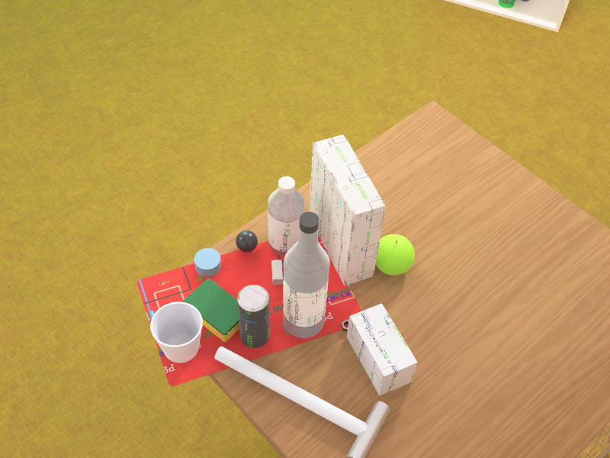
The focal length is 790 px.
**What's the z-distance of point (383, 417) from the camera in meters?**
1.31m

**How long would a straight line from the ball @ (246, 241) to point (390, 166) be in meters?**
0.38m

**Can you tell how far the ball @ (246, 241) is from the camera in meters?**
1.50m

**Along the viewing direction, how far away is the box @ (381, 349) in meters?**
1.33m

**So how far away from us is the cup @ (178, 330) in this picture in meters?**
1.41m

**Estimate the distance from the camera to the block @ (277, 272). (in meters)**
1.48m

